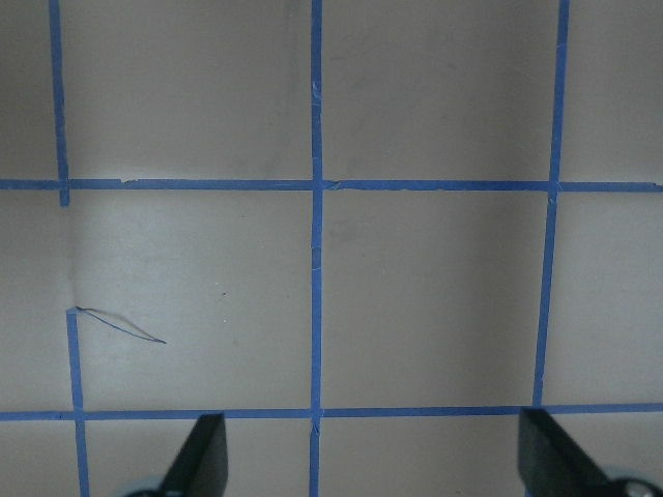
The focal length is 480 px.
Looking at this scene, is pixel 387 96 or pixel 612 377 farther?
pixel 612 377

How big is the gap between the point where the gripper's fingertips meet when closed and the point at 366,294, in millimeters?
334

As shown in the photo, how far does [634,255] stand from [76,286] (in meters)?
0.570

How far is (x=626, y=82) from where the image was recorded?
474mm

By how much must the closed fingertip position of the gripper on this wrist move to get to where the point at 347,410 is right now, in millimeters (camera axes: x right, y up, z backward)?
(3, -114, -350)

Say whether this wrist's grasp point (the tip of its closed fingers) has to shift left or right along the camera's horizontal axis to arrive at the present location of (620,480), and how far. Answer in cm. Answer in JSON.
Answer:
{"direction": "right", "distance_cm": 5.1}

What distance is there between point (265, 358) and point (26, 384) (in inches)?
9.70

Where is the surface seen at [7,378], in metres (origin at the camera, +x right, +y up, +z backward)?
(-0.334, -0.133, -0.490)

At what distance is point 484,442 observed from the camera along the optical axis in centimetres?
52.2

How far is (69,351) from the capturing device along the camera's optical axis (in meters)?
0.489

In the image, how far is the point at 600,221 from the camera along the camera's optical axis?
1.616ft

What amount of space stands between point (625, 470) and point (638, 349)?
14.1cm

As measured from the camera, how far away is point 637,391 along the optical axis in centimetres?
52.2

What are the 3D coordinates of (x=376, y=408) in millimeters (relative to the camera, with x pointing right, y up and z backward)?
(45, -170, -511)

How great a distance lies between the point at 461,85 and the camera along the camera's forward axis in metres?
0.467

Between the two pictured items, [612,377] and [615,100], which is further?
[612,377]

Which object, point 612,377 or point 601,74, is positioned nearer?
point 601,74

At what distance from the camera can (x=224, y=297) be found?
1.599 ft

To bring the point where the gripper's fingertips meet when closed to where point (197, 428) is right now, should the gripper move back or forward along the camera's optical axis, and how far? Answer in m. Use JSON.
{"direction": "back", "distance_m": 0.025}

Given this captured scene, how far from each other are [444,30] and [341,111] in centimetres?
12.4

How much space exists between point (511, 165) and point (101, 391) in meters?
0.477

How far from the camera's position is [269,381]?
0.502m

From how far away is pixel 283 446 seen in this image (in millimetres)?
513

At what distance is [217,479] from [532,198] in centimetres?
43.8

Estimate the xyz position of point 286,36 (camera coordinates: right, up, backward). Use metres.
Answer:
(-0.045, 0.200, -0.454)
